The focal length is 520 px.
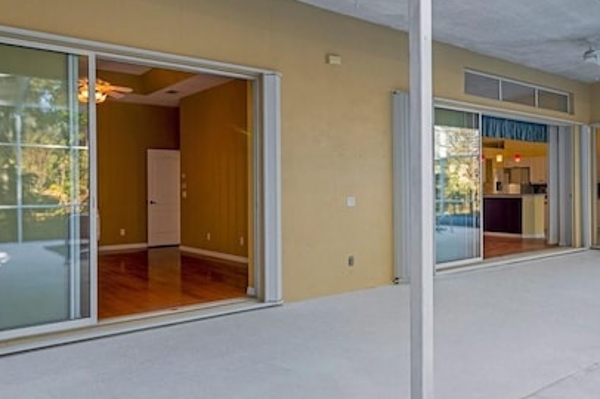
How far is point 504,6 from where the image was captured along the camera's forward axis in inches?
217

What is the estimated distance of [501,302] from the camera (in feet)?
17.5

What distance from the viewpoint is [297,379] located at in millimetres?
3351

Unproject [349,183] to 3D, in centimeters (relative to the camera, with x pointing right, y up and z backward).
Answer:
(59, 19, -608)

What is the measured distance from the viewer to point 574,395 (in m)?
2.91

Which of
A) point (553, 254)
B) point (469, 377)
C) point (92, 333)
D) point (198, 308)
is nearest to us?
point (469, 377)

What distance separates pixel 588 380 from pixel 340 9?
4484mm

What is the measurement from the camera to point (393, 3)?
5516 mm

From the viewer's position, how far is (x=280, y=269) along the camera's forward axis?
5.46 metres

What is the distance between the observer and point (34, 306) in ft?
14.5

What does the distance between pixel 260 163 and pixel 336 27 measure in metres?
1.87

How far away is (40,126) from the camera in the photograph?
4413 mm

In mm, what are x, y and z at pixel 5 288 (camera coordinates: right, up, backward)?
(-2225, -673, -4266)

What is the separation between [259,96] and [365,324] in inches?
99.7

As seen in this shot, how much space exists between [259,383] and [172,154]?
27.5 feet

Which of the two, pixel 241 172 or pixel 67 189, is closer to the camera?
pixel 67 189

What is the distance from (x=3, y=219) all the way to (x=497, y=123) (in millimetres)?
7077

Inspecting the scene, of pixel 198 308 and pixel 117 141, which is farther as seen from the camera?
pixel 117 141

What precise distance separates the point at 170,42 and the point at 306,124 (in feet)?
5.39

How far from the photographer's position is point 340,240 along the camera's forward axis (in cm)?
599

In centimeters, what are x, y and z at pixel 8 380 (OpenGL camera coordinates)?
(-184, -115, -359)

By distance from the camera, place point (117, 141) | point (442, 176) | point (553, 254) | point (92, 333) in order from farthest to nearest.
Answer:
point (117, 141) → point (553, 254) → point (442, 176) → point (92, 333)

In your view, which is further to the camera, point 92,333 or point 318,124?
point 318,124
